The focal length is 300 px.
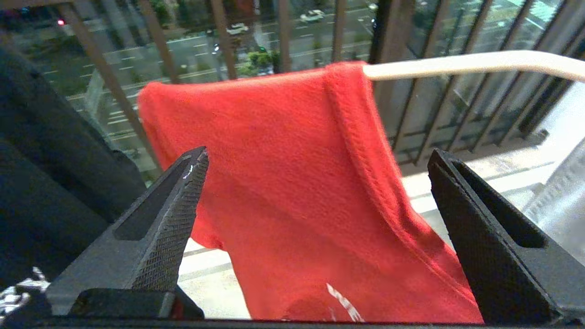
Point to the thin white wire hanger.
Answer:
[462, 66]

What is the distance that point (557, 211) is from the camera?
0.709 meters
